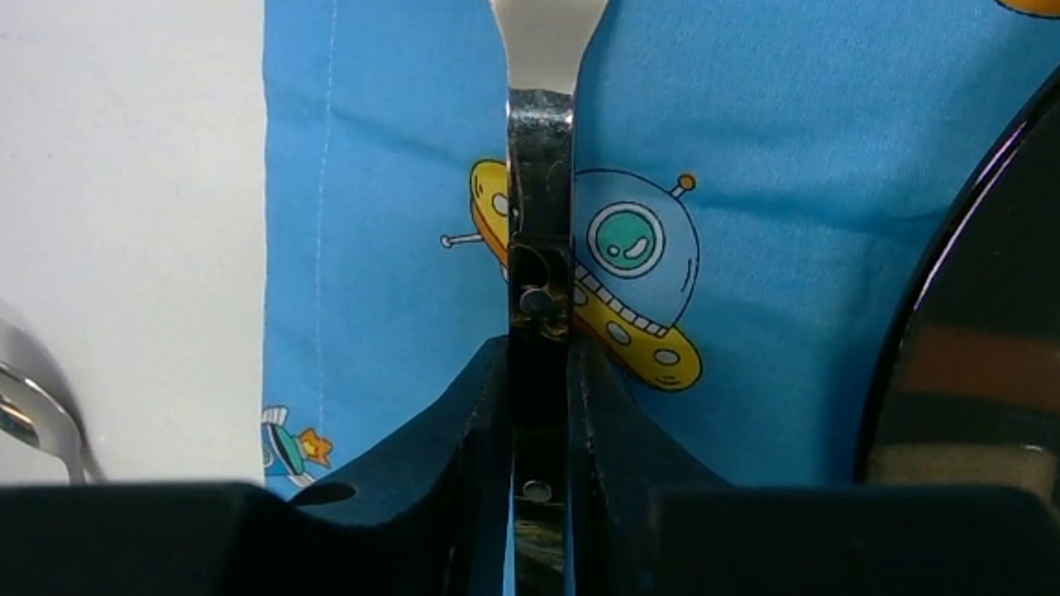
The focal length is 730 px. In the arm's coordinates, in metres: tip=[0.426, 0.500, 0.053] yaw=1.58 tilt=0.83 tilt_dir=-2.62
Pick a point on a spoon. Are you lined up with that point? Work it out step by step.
Spoon: at (13, 402)
Spot straight below the gripper: (567, 337)
Offset right in the picture ~ -0.236 m
Offset up in the picture ~ -0.054 m
Picture right, in the arm's axes = (cos(yaw), sin(yaw)) = (cos(1.58), sin(1.58)) = (-0.009, 1.000)
Picture up, in the arm's axes = (-sin(yaw), cos(yaw)) = (-1.000, -0.009)
Move = offset right * picture right + offset up * picture up = -0.236 * (-0.009, 1.000) + (-0.054) * (-1.000, -0.009) = (0.056, -0.236) m
Target = tip + move = (0.426, 0.500) + (0.056, -0.236) = (0.482, 0.264) m
Distance to move = sqrt(0.056**2 + (-0.236)**2) = 0.243 m
Lined up (within 0.02 m)? 0.243 >= 0.02, so no
